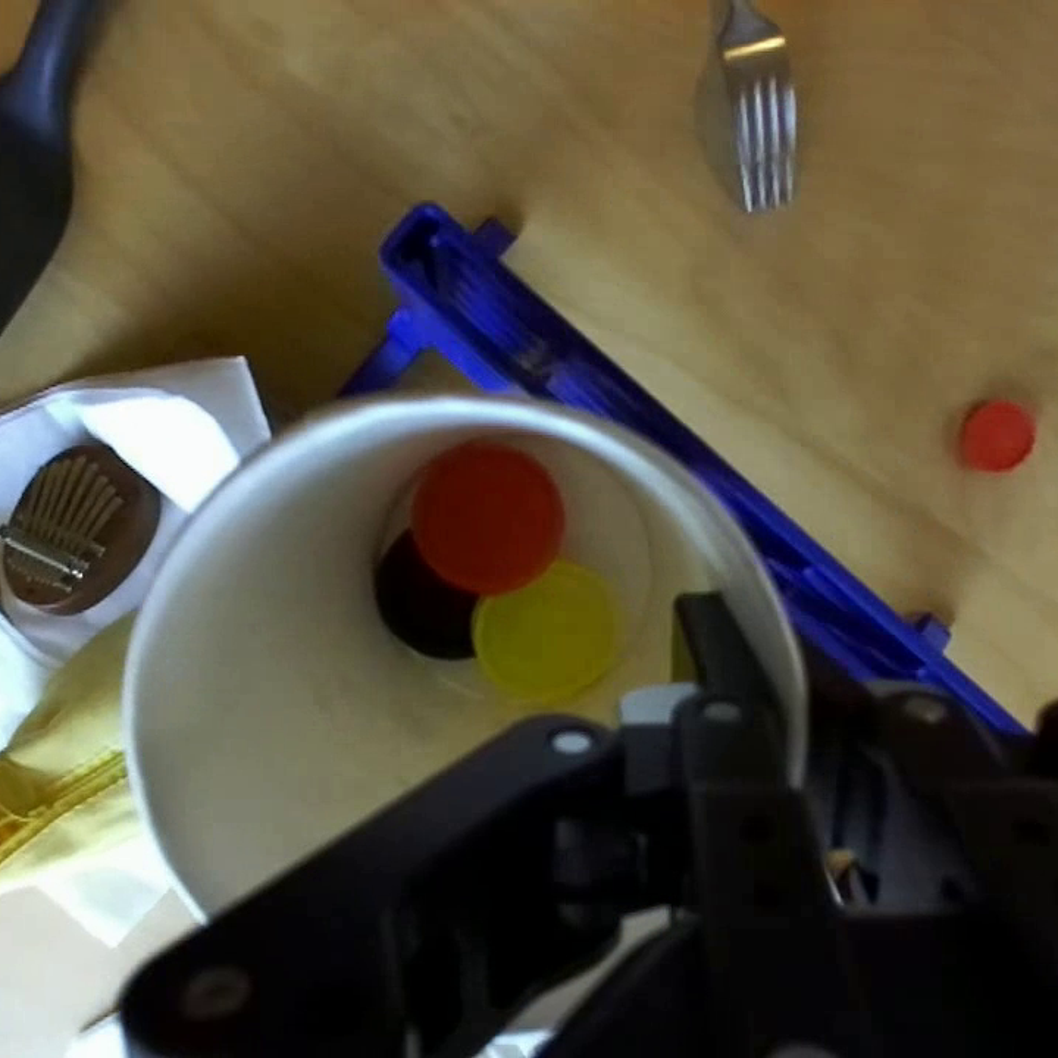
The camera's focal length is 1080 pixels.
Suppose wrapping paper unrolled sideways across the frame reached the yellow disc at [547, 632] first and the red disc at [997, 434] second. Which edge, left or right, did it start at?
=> left
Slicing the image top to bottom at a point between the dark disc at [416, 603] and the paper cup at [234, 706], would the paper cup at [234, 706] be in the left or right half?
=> left
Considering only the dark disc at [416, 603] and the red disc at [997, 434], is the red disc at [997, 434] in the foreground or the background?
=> the background
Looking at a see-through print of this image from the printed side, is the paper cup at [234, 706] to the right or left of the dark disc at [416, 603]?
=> left
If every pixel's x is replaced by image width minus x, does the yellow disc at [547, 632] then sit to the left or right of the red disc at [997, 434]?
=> right
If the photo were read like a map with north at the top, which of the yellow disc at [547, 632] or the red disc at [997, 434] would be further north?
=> the red disc
